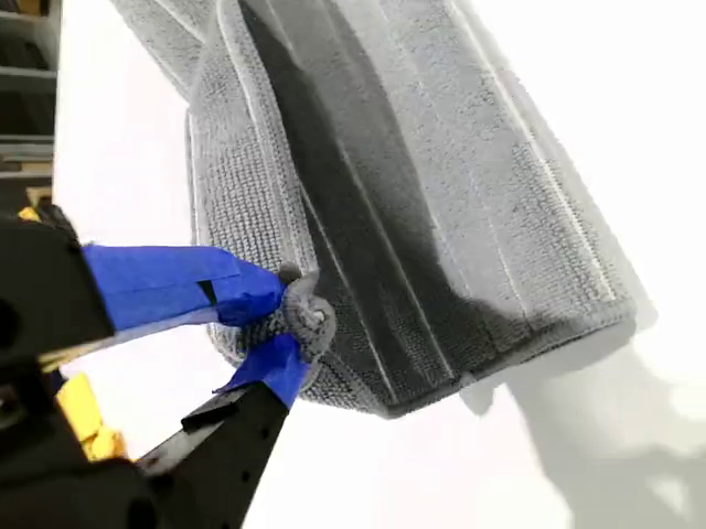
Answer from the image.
### Tell me the distance from the camera to the surface at [667, 55].
13.7 cm.

### Tell me the distance from the camera to the surface at [658, 140].
14.2 cm.

### Tell me the distance from the camera to the surface at [393, 457].
23.3 cm.

